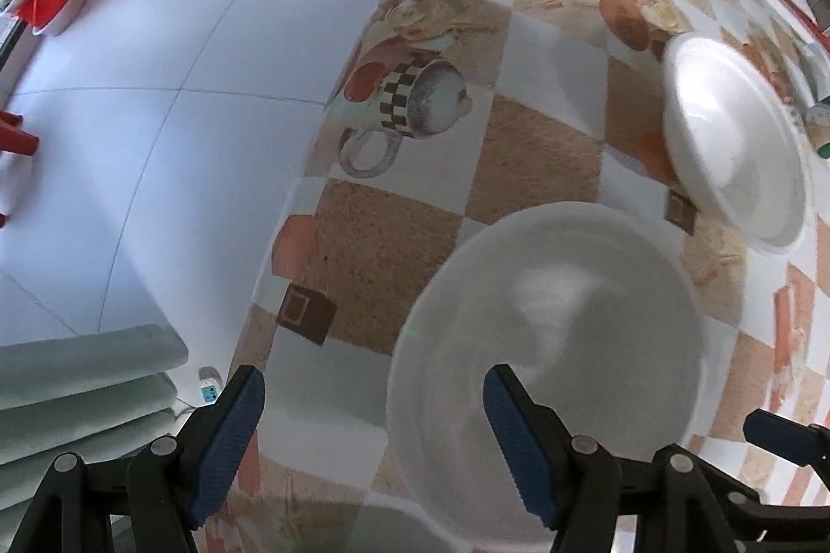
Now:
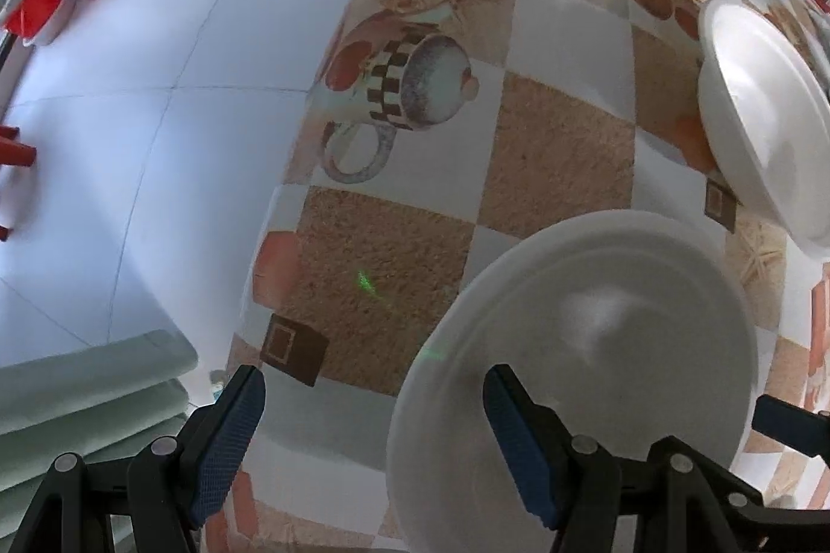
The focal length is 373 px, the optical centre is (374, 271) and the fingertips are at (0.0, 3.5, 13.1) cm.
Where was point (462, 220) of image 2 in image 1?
[452, 212]
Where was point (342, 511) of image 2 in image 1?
[338, 465]
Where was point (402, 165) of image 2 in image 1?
[404, 165]
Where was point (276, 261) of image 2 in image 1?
[295, 238]
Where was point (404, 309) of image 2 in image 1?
[401, 281]
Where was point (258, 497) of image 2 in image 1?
[262, 451]
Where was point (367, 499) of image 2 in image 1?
[363, 452]
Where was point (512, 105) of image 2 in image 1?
[497, 122]
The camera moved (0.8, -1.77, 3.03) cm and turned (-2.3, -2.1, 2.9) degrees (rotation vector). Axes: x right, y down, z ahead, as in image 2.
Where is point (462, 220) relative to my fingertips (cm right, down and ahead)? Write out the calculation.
Match in image 1: (452, 212)
Lens distortion: small
Without the rotation = (452, 212) rotated by (2.3, 2.1, -2.9) degrees = (463, 192)
Parallax in y = 192 - 220 = -28 px
Pixels from centre = 192 - 271 = -79 px
Depth = (focal length · move down - pixels from centre · move ahead) / parallax = (373 · (-1.77) - (-79) · 3.03) / (-28) = (-660.21 - (-239.37)) / (-28) = -420.84 / (-28) = 15.0 cm
Right of the camera = (x - centre x) · depth / focal length = (462 - 374) · 15.0 / 373 = 3.5 cm
Down from the camera = (y - centre y) · depth / focal length = (220 - 271) · 15.0 / 373 = -2.1 cm
Offset = (right, down, depth) - fingertips = (3.5, -2.1, 15.0) - (0.0, 3.5, 13.1) = (3.5, -5.6, 1.9) cm
Between the fingers? no
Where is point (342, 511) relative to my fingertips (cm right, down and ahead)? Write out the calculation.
Match in image 1: (338, 465)
Lens distortion: too large to triangulate
Depth by eye ≈ 14.5 cm
Right of the camera ≈ -1.5 cm
Down from the camera ≈ 11.0 cm
Offset = (right, down, depth) - fingertips = (-1.5, 11.0, 14.5) - (0.0, 3.5, 13.1) = (-1.5, 7.5, 1.4) cm
Between the fingers? no
